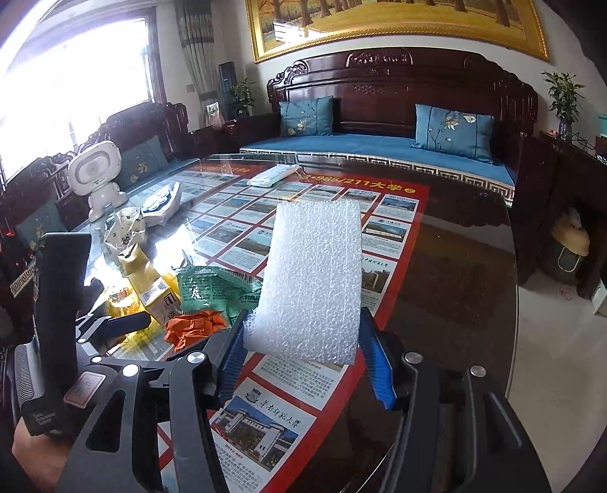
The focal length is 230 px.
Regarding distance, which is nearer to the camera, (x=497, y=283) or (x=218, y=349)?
(x=218, y=349)

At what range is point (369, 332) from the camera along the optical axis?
0.090 meters

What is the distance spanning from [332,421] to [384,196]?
16.12 inches

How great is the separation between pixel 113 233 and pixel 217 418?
0.428m

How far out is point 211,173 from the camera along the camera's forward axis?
2.591 feet

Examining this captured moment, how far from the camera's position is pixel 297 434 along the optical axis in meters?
0.138

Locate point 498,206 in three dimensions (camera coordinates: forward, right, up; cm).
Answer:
(37.1, 43.7, 10.7)

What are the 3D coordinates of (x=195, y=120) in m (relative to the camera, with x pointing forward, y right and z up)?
(1.927, -1.098, 1.380)

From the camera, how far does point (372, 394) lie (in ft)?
0.517

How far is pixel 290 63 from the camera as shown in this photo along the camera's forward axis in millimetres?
1531

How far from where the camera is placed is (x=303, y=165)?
67.9 centimetres

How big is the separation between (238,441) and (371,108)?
5.773 ft

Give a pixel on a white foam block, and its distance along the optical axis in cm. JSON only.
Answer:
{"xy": [313, 277], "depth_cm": 11.1}

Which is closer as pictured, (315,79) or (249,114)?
(315,79)

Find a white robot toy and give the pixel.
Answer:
[95,178]

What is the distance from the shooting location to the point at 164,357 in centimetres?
20.2

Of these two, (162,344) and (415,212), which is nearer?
(162,344)

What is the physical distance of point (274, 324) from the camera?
105 millimetres

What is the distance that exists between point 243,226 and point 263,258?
0.370ft
